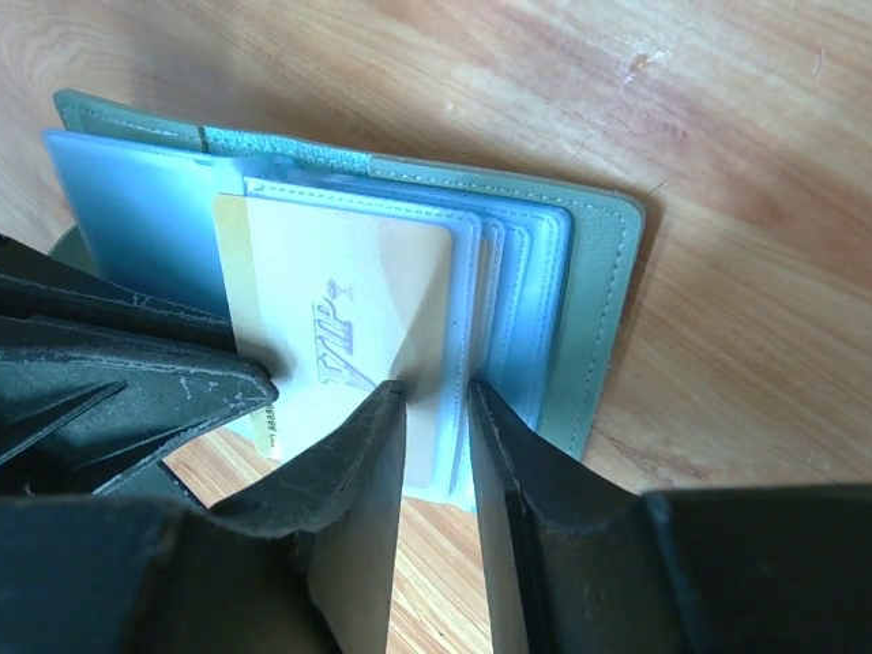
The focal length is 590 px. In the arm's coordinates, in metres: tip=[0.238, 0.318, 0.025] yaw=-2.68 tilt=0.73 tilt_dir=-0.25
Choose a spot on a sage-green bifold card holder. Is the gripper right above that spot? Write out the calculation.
Sage-green bifold card holder: at (564, 228)
Spot straight below the gripper: (421, 394)
Error right in the image ≈ 0.032 m
Error up in the image ≈ 0.047 m
Image right, in the arm's axes = (cos(yaw), sin(yaw)) = (cos(-2.68), sin(-2.68)) = (-0.895, -0.445)
Image up, in the arm's axes = (-sin(yaw), cos(yaw)) = (0.445, -0.895)
Move = error right × image right + error up × image up = 0.032 × (-0.895, -0.445) + 0.047 × (0.445, -0.895) = (-0.008, -0.056) m
Target = tip + move = (0.238, 0.318) + (-0.008, -0.056) = (0.230, 0.262) m
Distance to move = √((-0.008)² + (-0.056)²) = 0.057 m
Lined up (within 0.02 m)? 0.057 ≥ 0.02, so no
